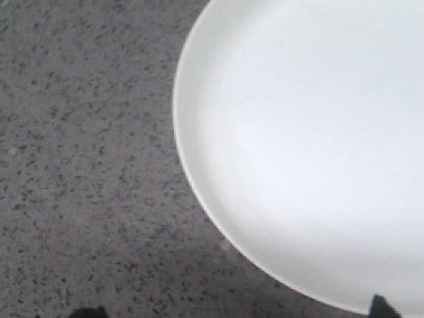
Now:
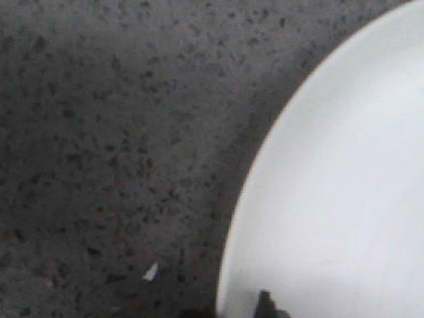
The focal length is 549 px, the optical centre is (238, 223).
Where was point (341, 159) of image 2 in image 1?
[296, 36]
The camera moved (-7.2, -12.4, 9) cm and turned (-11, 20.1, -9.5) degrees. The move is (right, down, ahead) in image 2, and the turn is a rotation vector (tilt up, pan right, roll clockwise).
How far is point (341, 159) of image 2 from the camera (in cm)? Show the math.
Same point in image 1: (296, 36)
Lens distortion: small
Corrected for the turn = (296, 36) rotated by (11, -20.1, 9.5) degrees = (141, -99)
Parallax in y = -99 - 159 = -258 px
Pixels from centre = -99 - 223 = -322 px
Depth = (focal length * move down - pixels from centre * move ahead) / parallax = (549 * (-12.4) - (-322) * 9) / (-258) = (-6807.6 - (-2898)) / (-258) = -3909.6 / (-258) = 15.2 cm
